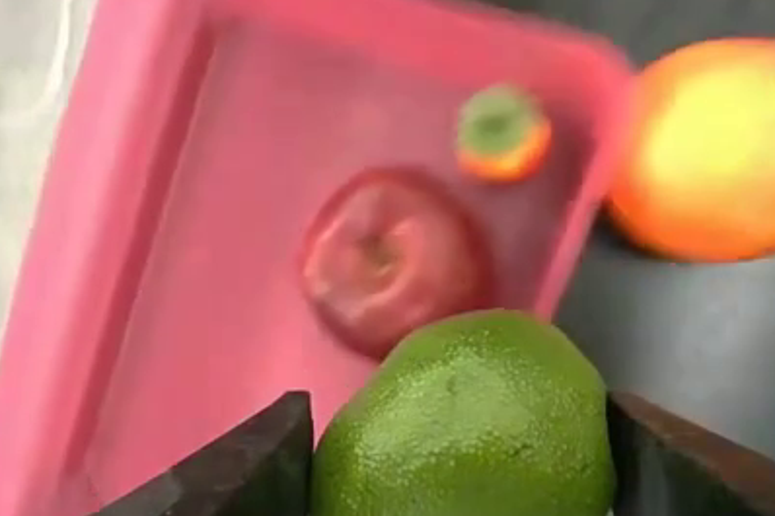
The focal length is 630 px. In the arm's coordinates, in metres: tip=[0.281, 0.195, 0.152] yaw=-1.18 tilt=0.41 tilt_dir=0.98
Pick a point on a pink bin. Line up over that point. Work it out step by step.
Pink bin: at (191, 244)
Where the gripper would land: (459, 417)
Error right in the image ≈ -0.145 m
Error up in the image ≈ 0.047 m
Image right, in the arm's axes = (cos(yaw), sin(yaw)) = (cos(-1.18), sin(-1.18)) = (0.381, -0.925)
Image up, in the arm's axes = (-sin(yaw), cos(yaw)) = (0.925, 0.381)
Move = error right × image right + error up × image up = -0.145 × (0.381, -0.925) + 0.047 × (0.925, 0.381) = (-0.012, 0.152) m
Goal = tip + move = (0.281, 0.195) + (-0.012, 0.152) = (0.269, 0.347) m
Distance to move = √((-0.012)² + 0.152²) = 0.152 m
Lined up to begin with (within 0.02 m)? 0.152 ≥ 0.02, so no
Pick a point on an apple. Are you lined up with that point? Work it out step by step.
Apple: at (396, 261)
Where the gripper would land: (459, 417)
Error right in the image ≈ -0.031 m
Error up in the image ≈ 0.032 m
Image right, in the arm's axes = (cos(yaw), sin(yaw)) = (cos(-1.18), sin(-1.18)) = (0.381, -0.925)
Image up, in the arm's axes = (-sin(yaw), cos(yaw)) = (0.925, 0.381)
Move = error right × image right + error up × image up = -0.031 × (0.381, -0.925) + 0.032 × (0.925, 0.381) = (0.018, 0.041) m
Goal = tip + move = (0.281, 0.195) + (0.018, 0.041) = (0.299, 0.236) m
Distance to move = √(0.018² + 0.041²) = 0.045 m
Lined up (within 0.02 m)? 0.045 ≥ 0.02, so no
